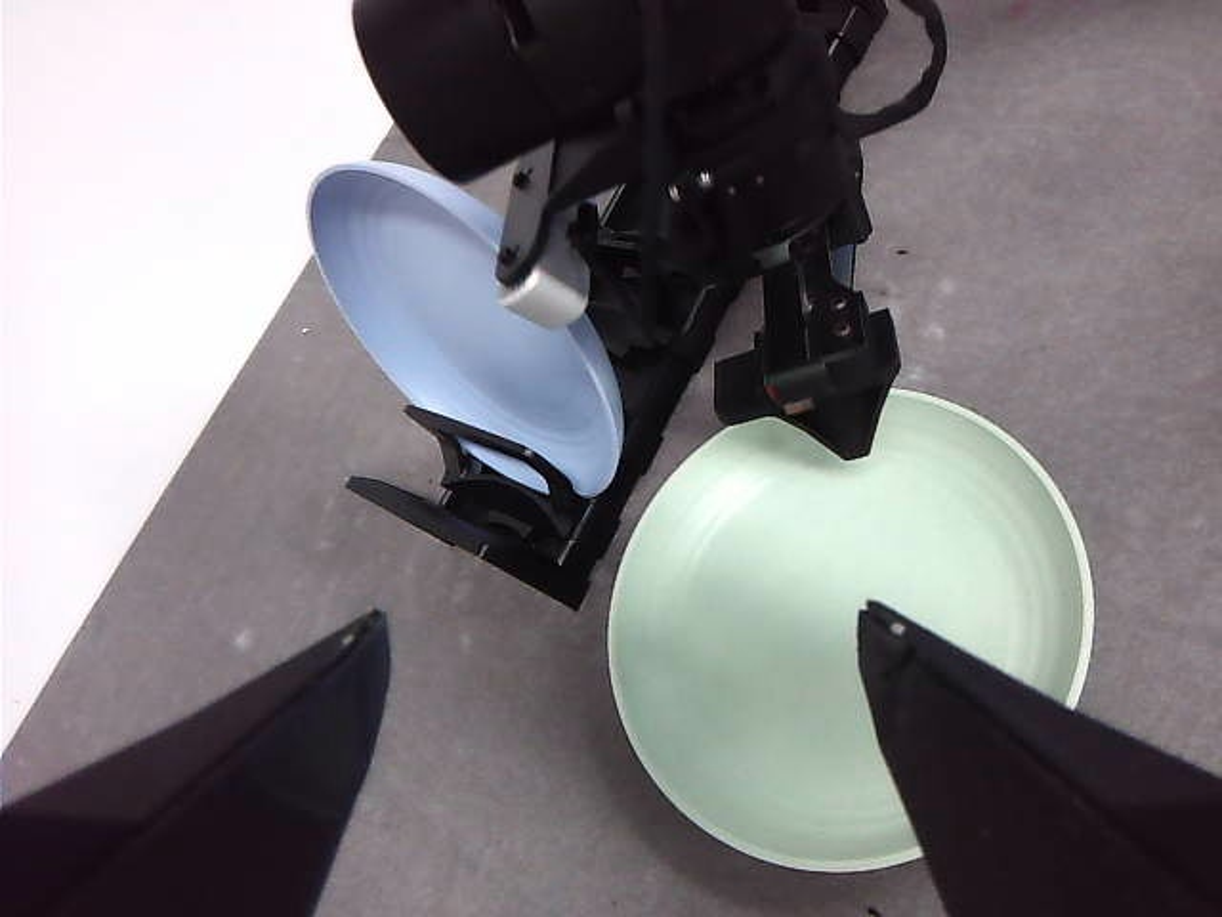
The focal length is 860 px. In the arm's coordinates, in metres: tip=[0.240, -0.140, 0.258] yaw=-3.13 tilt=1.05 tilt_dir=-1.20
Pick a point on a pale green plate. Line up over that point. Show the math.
Pale green plate: at (757, 554)
Spot straight below the gripper: (1001, 864)
Offset right in the picture ≈ -0.072 m
Offset up in the picture ≈ 0.135 m
Picture right, in the arm's axes = (cos(yaw), sin(yaw)) = (cos(-3.13), sin(-3.13)) = (-1.000, -0.012)
Picture up, in the arm's axes = (-sin(yaw), cos(yaw)) = (0.012, -1.000)
Move = offset right · picture right + offset up · picture up = -0.072 · (-1.000, -0.012) + 0.135 · (0.012, -1.000) = (0.074, -0.134) m
New position = tip + move = (0.240, -0.140) + (0.074, -0.134) = (0.314, -0.274) m
Distance to move = √(0.074² + (-0.134)²) = 0.153 m
Lined up before the move (within 0.02 m)? 0.153 ≥ 0.02, so no
